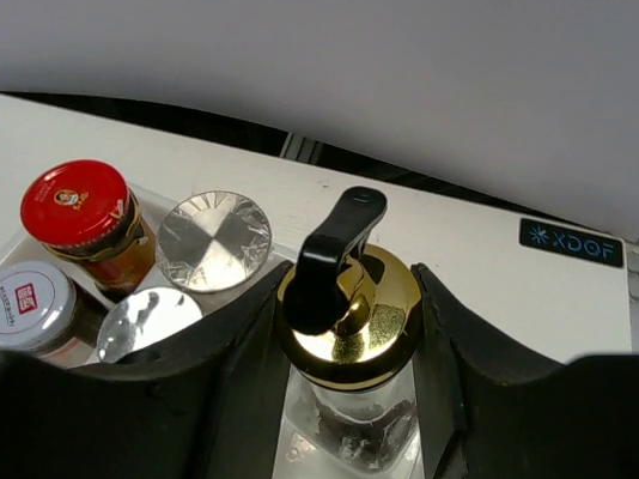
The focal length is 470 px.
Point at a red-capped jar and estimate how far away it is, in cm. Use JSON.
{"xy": [79, 208], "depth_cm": 30.4}
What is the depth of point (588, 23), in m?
0.326
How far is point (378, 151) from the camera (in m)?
0.518
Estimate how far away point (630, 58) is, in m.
0.337
